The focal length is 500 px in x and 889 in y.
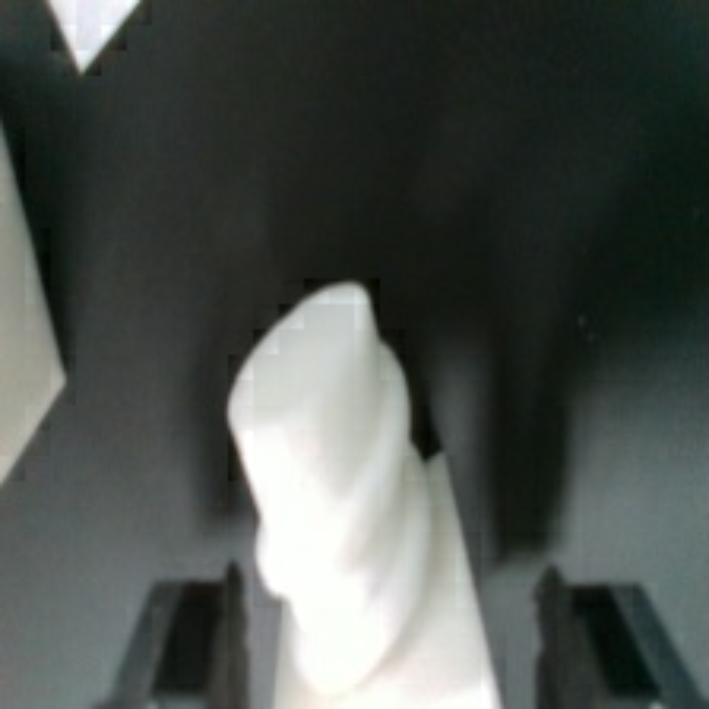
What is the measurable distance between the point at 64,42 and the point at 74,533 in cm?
4.8

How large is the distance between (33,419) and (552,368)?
8.2cm

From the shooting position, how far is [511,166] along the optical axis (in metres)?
0.078

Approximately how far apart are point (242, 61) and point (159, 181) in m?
0.017

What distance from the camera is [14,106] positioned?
0.074 m

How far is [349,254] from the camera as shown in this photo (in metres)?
0.080

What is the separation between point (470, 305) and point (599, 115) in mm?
25

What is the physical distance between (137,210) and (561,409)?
0.239ft

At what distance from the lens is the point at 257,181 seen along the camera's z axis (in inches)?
3.04

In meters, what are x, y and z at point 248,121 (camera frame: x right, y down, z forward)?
(-0.017, -0.019, 0.075)

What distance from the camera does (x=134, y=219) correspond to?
7.8 cm

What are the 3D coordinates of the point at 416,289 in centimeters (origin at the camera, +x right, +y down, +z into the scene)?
(0.9, -0.5, 8.2)

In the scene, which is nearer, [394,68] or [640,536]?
[394,68]

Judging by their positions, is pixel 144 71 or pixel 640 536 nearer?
pixel 144 71

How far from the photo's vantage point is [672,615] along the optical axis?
9.9 cm

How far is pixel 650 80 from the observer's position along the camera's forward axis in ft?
0.248

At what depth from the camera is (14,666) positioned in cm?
9.7

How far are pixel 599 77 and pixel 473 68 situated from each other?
0.76 inches

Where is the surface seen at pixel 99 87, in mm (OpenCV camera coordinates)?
(-38, -22, 73)

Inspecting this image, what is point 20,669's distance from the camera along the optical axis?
9.7cm
